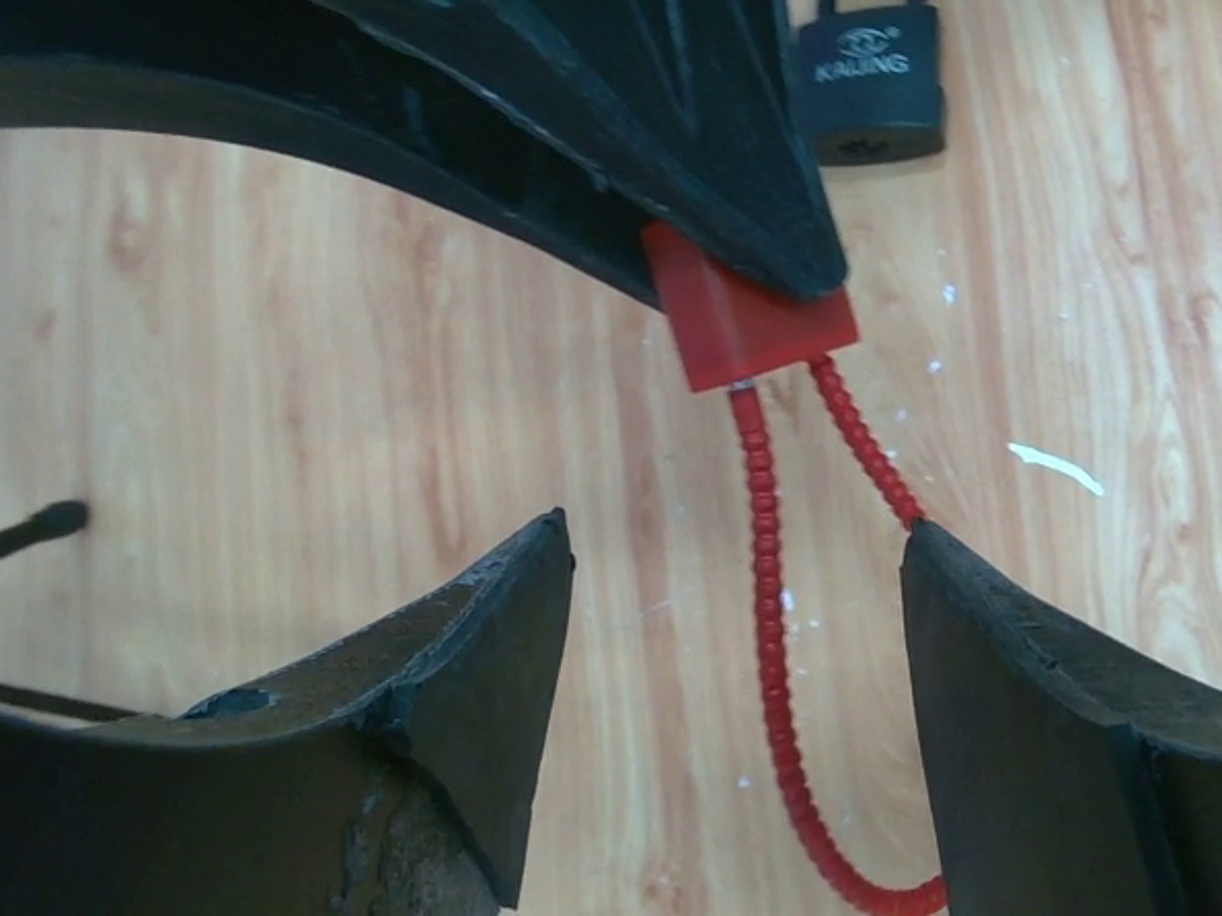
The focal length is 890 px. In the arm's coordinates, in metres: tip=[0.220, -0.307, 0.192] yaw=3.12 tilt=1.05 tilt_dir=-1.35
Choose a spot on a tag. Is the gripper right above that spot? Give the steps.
Tag: pixel (752, 319)
Where the gripper would land: (930, 535)
Error right in the picture ~ 0.004 m
Error up in the picture ~ 0.036 m
Picture right, in the arm's axes = (cos(yaw), sin(yaw)) = (cos(3.12), sin(3.12)) = (-1.000, 0.022)
Picture up, in the arm's axes = (-sin(yaw), cos(yaw)) = (-0.022, -1.000)
Move = error right * picture right + error up * picture up = 0.004 * (-1.000, 0.022) + 0.036 * (-0.022, -1.000) = (-0.005, -0.036) m
New position = tip + move = (0.220, -0.307) + (-0.005, -0.036) = (0.215, -0.343) m
Distance to move = sqrt((-0.005)**2 + (-0.036)**2) = 0.036 m
Lined up (within 0.02 m)? 0.036 >= 0.02, so no
